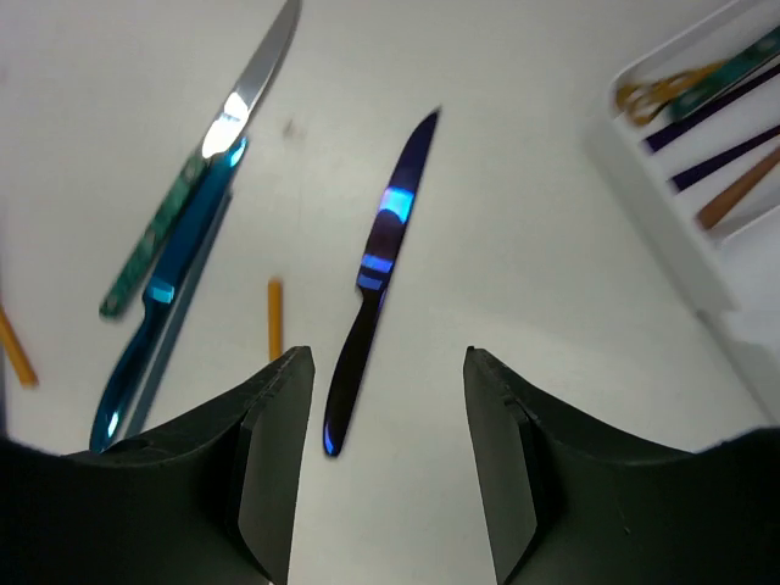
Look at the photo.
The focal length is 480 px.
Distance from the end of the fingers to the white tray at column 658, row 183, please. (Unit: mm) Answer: 179 millimeters
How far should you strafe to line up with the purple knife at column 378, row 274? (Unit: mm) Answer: left: 5 millimeters
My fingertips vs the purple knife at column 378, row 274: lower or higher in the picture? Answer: lower
